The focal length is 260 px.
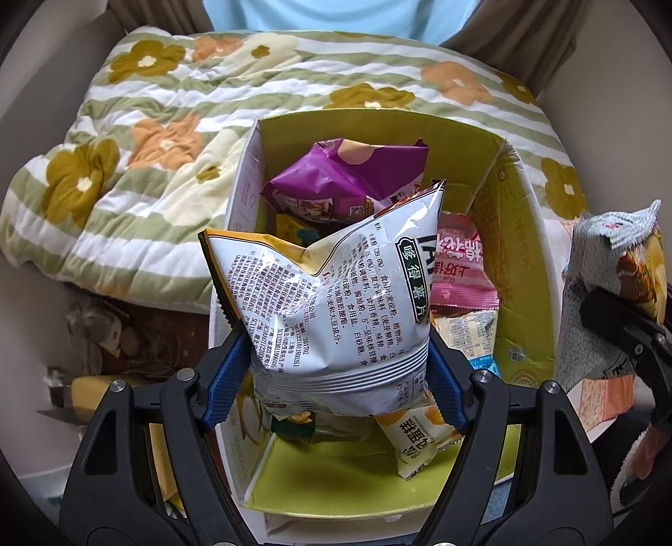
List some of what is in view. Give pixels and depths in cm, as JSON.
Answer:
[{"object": "open cardboard box", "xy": [521, 269], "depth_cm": 19.7}, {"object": "silver-white snack bag", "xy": [332, 294], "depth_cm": 8.6}, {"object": "purple bag", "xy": [349, 177], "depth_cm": 17.3}, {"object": "pink bag", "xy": [460, 265], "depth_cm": 21.6}]

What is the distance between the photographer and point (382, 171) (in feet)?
0.57

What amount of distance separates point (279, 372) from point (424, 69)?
3.318 ft

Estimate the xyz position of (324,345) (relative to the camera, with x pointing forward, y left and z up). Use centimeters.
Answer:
(8.1, 0.4, -2.9)

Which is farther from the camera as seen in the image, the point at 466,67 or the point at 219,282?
the point at 466,67

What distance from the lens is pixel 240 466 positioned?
0.12 meters

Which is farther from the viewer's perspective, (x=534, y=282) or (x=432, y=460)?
(x=534, y=282)

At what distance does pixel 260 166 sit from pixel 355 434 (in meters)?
0.26

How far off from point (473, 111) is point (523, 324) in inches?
30.73

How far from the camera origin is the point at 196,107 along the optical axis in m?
0.60

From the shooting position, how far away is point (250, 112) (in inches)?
23.43

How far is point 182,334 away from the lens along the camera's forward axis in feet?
2.87

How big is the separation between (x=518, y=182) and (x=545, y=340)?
0.15m

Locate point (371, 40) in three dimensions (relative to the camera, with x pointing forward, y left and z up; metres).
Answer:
(0.721, -0.139, 0.833)

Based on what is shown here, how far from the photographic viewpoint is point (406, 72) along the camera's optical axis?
0.69 metres

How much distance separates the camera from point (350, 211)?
0.562 feet

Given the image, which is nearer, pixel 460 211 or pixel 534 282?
pixel 534 282

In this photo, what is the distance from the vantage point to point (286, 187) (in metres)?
0.15
